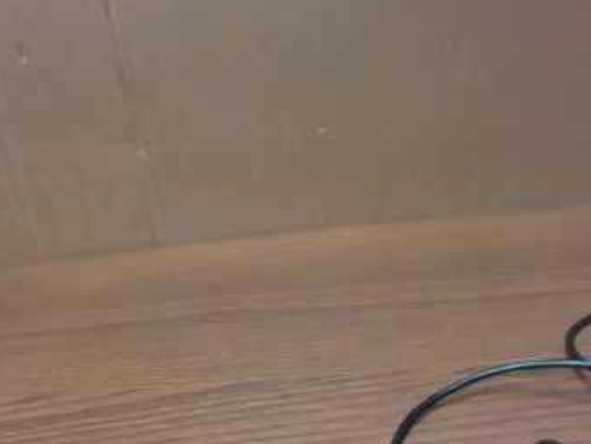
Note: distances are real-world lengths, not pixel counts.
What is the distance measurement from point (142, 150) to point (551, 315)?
1.369 ft

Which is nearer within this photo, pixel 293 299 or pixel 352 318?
pixel 352 318

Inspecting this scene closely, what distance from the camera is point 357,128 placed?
0.601 m

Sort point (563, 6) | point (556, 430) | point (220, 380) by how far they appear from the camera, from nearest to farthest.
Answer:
point (556, 430) → point (220, 380) → point (563, 6)

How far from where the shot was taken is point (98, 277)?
58.7cm

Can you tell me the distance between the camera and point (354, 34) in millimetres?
567

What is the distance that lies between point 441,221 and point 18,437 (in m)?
0.449

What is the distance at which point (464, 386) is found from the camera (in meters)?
0.375

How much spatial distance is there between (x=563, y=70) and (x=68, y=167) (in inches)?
20.14

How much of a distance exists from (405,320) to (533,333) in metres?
0.091

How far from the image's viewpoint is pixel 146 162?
0.614 m

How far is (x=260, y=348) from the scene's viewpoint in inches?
17.32

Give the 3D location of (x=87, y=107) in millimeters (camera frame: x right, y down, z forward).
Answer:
(-218, -120, 592)

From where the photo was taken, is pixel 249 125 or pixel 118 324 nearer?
pixel 118 324

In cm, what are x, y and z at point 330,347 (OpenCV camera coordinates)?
(2.6, 9.5, 43.4)

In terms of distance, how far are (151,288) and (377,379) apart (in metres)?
0.256

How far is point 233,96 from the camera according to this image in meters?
0.589

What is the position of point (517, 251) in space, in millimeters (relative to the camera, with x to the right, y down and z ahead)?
(200, 28, 542)

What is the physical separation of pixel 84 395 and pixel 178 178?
278 mm

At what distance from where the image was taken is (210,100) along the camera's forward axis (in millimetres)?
591

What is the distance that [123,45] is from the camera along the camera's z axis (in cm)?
57.0

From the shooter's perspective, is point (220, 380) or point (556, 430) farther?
point (220, 380)

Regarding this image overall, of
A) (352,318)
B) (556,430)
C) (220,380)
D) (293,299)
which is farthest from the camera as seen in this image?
(293,299)
